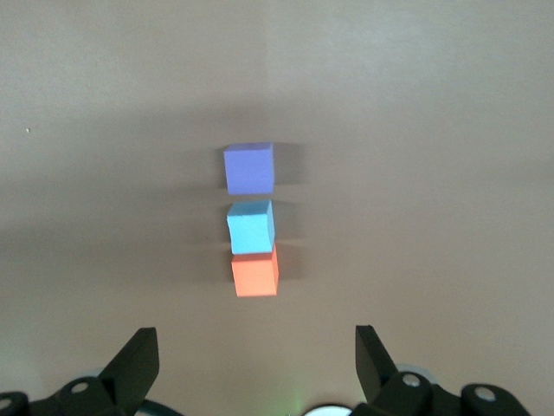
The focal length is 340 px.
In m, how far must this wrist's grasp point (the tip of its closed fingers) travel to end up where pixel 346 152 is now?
0.368

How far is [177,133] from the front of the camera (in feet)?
1.616

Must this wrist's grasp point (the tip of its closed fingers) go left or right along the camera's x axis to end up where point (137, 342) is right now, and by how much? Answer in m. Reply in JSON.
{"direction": "left", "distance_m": 0.045}

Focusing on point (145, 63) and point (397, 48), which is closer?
point (397, 48)

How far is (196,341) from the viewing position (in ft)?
2.089

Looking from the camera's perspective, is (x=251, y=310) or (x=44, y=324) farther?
(x=44, y=324)

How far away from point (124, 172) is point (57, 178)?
4.48 inches

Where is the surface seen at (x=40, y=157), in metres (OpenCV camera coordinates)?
(-0.374, -0.082, 0.520)

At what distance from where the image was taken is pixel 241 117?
478mm

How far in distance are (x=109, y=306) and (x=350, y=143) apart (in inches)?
20.40

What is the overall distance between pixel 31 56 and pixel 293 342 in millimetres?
615

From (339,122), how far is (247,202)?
18.3 centimetres

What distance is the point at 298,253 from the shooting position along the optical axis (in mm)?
553

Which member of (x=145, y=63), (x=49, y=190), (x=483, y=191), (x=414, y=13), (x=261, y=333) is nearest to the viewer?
(x=414, y=13)

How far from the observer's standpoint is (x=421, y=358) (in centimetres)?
61.7

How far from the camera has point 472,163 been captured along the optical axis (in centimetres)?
47.9

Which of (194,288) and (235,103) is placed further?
(194,288)

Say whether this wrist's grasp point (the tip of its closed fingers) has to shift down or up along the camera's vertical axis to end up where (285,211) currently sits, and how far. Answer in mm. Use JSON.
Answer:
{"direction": "up", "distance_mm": 56}

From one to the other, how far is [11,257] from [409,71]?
0.719m

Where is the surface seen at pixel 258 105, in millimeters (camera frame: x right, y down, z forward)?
(-29, -146, 470)

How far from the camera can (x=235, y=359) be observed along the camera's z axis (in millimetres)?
647

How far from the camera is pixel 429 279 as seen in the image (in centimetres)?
55.4

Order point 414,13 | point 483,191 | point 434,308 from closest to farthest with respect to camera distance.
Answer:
point 414,13 < point 483,191 < point 434,308

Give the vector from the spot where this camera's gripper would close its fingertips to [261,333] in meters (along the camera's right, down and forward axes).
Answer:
(-0.021, 0.169, 0.456)

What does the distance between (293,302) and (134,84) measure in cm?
42.8

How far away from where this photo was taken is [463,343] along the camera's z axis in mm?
597

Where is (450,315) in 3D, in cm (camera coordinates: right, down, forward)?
(29.8, 18.5, 57.8)
